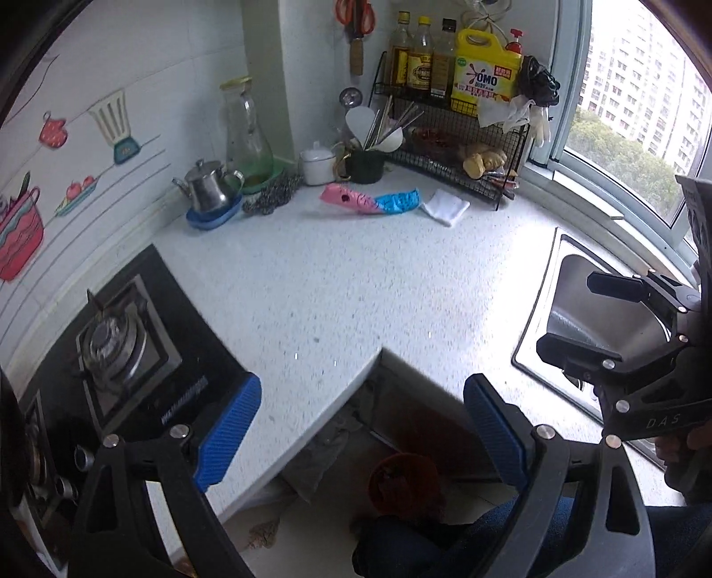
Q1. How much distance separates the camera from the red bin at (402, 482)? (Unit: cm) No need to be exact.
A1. 79

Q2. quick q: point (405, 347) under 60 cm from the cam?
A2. Yes.

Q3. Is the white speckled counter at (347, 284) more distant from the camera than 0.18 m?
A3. Yes.

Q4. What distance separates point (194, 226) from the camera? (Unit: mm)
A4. 483

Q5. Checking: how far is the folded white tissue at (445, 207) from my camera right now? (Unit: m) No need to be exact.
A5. 0.49

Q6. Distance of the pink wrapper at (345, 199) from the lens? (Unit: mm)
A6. 458

